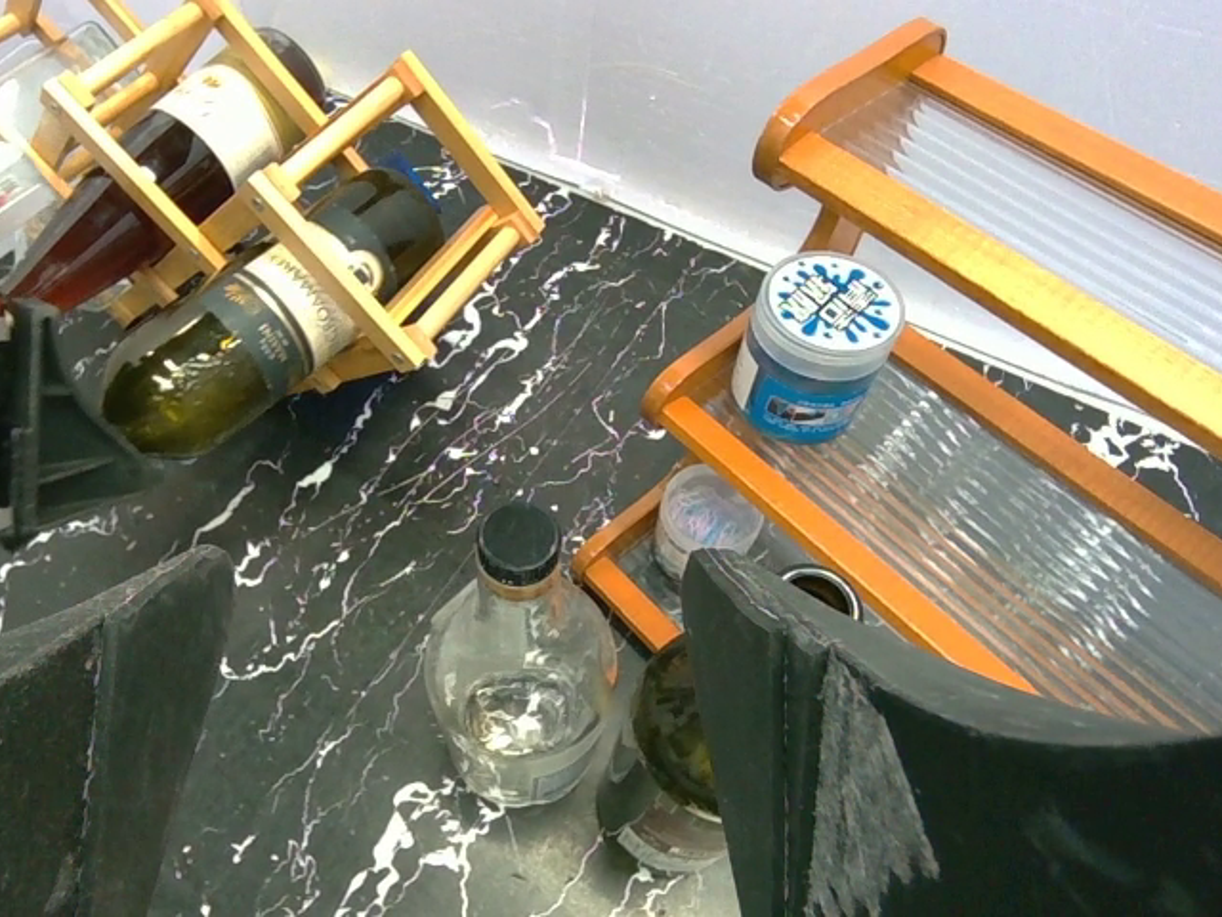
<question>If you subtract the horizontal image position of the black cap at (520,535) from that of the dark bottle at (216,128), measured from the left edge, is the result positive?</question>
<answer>no</answer>
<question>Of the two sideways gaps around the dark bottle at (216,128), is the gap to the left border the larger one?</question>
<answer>no</answer>
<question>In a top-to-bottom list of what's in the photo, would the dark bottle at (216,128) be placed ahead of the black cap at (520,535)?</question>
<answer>yes</answer>
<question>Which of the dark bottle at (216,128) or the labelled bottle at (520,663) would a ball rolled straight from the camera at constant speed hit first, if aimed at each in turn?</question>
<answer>the labelled bottle</answer>
